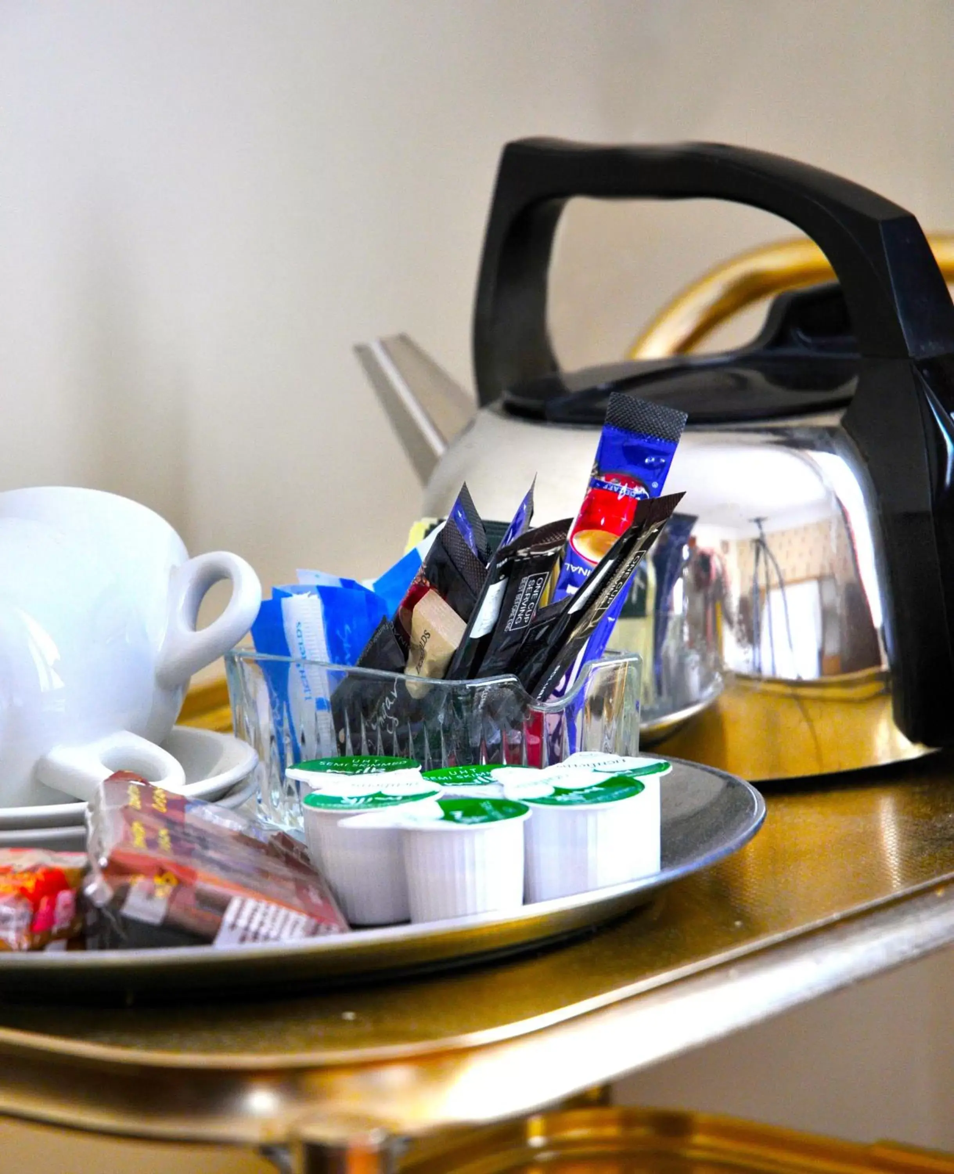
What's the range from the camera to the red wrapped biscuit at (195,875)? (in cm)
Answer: about 56.7cm
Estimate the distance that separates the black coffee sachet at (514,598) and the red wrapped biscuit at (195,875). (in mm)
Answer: about 154mm
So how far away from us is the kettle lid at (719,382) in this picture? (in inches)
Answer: about 33.3in
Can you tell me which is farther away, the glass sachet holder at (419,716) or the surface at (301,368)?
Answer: the surface at (301,368)
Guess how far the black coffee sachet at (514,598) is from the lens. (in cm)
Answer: about 66.7cm
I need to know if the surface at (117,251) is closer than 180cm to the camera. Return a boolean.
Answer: true
